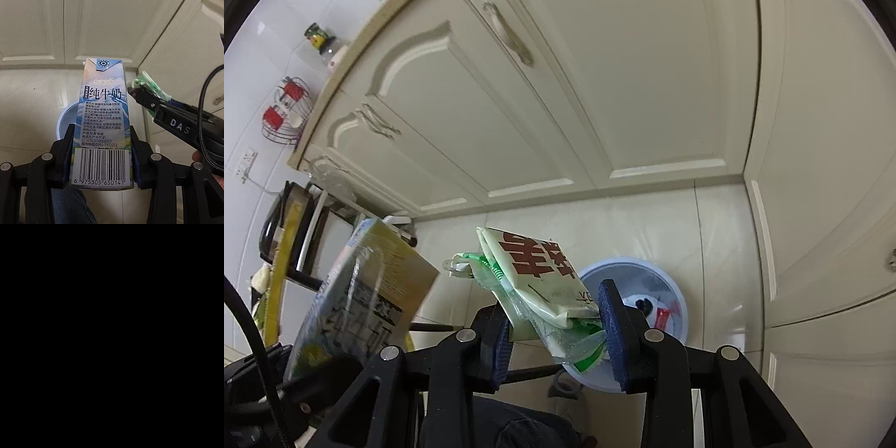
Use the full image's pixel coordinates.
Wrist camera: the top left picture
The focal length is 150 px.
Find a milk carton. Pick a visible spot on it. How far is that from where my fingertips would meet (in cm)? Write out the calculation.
Where the fingertips would meet: at (99, 133), depth ≈ 13.1 cm
Milk carton: at (103, 116), depth ≈ 10.8 cm
Ahead = object depth − fingertip depth = 10.8 − 13.1 = -2.3 cm
Right of the fingertips ≈ 0.3 cm
Down from the fingertips ≈ -1.9 cm
Distance = √(ahead² + right² + down²) = √((-2.3)² + 0.3² + (-1.9)²) = 3.0 cm
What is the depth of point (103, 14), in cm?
52.5
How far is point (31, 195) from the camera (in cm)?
4.9
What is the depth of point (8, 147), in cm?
67.2
